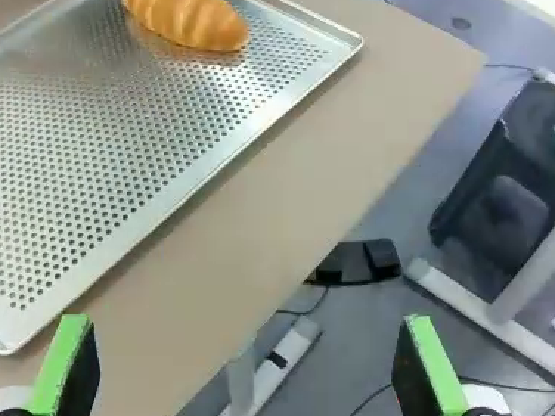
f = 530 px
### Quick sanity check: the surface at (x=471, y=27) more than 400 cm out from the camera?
No.

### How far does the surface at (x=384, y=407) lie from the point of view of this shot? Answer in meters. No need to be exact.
1.15 m.

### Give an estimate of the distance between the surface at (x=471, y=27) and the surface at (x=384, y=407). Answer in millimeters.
1484 mm.

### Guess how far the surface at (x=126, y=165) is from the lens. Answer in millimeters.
404 mm.

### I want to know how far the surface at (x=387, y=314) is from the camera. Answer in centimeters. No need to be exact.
128 cm.

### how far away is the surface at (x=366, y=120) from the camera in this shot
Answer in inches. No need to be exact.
17 in.

